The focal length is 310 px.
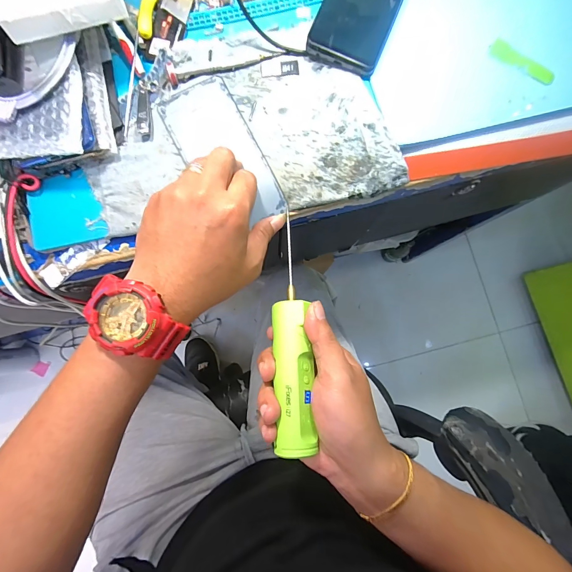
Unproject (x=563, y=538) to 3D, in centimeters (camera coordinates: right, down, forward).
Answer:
(31.6, 28.8, 34.9)

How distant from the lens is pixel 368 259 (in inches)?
43.20

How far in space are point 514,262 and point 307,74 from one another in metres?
1.169

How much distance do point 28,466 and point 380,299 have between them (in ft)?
3.359

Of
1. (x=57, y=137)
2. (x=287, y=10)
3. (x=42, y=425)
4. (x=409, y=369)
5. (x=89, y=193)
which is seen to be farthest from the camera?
(x=409, y=369)

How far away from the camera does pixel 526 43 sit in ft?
1.031

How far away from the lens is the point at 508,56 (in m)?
0.315

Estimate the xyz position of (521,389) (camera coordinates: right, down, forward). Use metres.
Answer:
(0.821, 0.361, 1.069)

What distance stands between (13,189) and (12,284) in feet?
0.287

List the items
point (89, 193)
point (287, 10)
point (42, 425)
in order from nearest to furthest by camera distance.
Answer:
point (42, 425), point (89, 193), point (287, 10)

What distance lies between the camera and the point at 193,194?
22.5 cm

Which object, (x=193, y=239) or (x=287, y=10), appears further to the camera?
(x=287, y=10)

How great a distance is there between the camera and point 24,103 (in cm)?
26.0

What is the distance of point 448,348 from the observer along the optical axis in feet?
3.475

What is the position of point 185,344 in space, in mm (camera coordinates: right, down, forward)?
(-336, 195, 1028)

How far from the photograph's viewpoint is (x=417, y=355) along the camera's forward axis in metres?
1.057

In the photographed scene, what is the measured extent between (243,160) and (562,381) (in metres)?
1.309

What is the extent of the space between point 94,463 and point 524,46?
541 mm

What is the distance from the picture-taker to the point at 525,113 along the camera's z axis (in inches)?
12.09

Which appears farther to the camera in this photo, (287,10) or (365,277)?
(365,277)

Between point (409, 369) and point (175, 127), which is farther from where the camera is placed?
point (409, 369)

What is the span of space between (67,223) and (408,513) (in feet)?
1.261

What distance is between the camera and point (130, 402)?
0.744 ft
